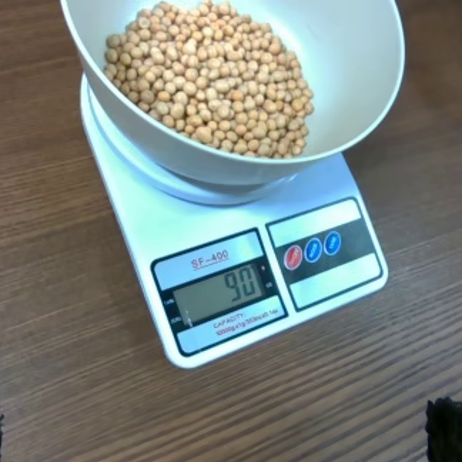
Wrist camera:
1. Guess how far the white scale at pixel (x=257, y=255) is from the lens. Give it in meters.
0.268
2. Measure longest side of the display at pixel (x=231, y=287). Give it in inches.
1.9
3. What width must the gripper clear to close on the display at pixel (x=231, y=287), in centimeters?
1.9
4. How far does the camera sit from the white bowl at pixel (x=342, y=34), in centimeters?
26.3
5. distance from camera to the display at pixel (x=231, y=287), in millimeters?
260
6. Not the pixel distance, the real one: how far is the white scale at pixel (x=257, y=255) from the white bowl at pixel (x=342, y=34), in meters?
0.135
